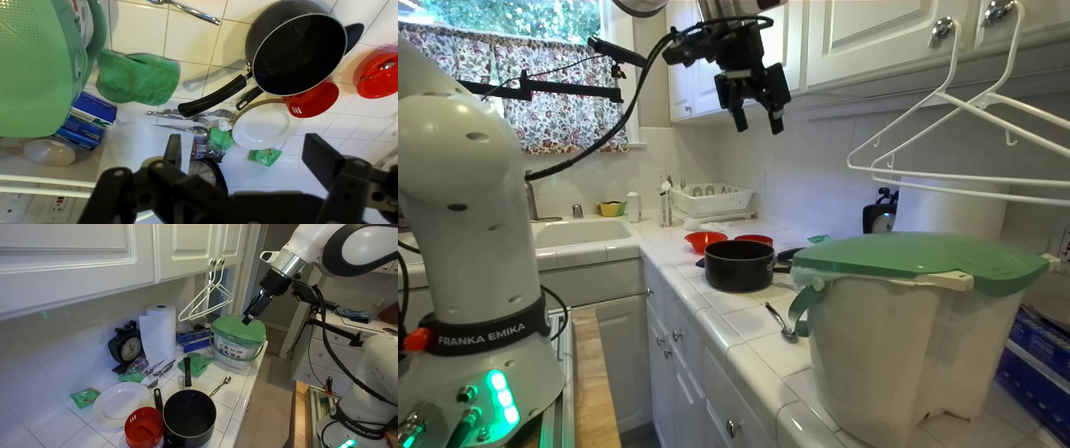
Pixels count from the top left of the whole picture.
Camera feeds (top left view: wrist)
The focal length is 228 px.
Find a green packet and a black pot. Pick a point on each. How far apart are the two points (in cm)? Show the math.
Green packet: pixel (264, 156), depth: about 76.4 cm
Black pot: pixel (298, 53), depth: about 53.0 cm
Offset in the image plane: about 28.4 cm
Depth offset = 76.4 - 53.0 = 23.4 cm
Total distance = sqrt(offset in the image plane^2 + depth offset^2) = sqrt(28.4^2 + 23.4^2) = 36.8 cm
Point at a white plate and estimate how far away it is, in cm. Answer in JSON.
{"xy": [263, 126], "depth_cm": 68.9}
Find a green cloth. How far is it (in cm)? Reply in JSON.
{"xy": [139, 79], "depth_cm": 53.9}
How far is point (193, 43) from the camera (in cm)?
50.7
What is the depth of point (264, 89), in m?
0.498
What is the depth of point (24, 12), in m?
0.235
